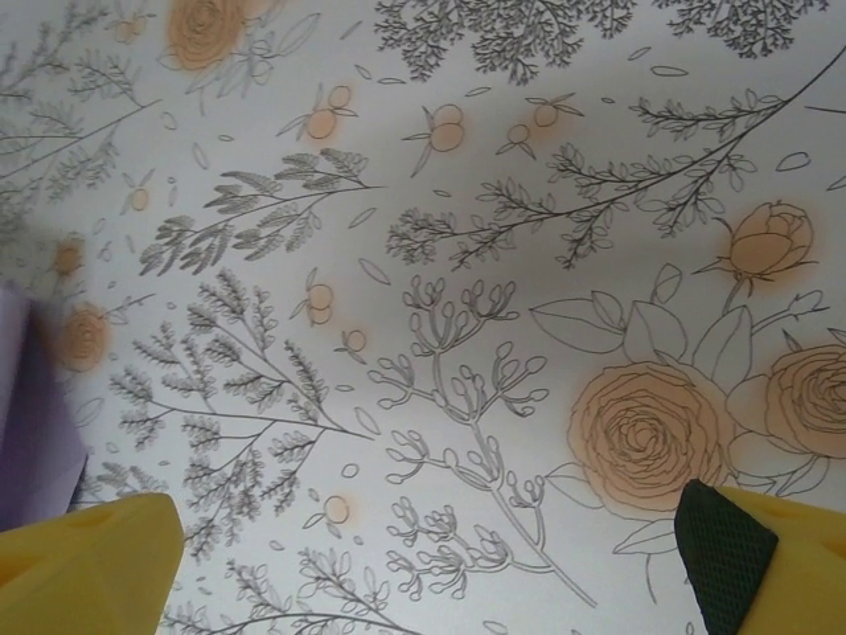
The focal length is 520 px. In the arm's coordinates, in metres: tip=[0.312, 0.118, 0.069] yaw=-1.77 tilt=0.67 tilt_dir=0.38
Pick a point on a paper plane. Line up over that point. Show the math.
Paper plane: at (29, 423)
Going straight down, the gripper lands at: (512, 462)
Error right in the picture ≈ -0.219 m
Error up in the picture ≈ 0.005 m
Picture right, in the arm's axes = (cos(yaw), sin(yaw)) = (cos(-1.77), sin(-1.77)) = (-0.198, -0.980)
Picture up, in the arm's axes = (-sin(yaw), cos(yaw)) = (0.980, -0.198)
Move = error right × picture right + error up × picture up = -0.219 × (-0.198, -0.980) + 0.005 × (0.980, -0.198) = (0.048, 0.214) m
New position = tip + move = (0.312, 0.118) + (0.048, 0.214) = (0.360, 0.332) m
Distance to move = √(0.048² + 0.214²) = 0.219 m
Lined up already (within 0.02 m)? 0.219 ≥ 0.02, so no
